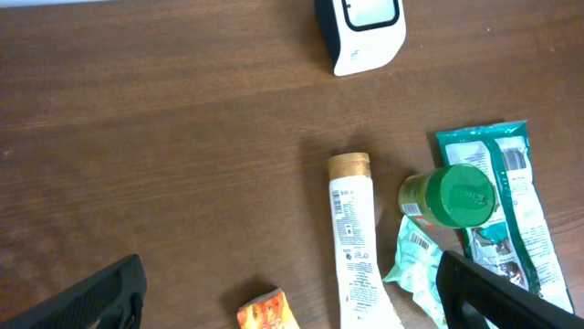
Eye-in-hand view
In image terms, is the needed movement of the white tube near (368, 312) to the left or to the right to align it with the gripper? left
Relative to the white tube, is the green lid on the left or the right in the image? right
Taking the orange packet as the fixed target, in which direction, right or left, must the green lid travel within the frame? left
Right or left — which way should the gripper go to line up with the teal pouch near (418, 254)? right
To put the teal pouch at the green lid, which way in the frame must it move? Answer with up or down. up
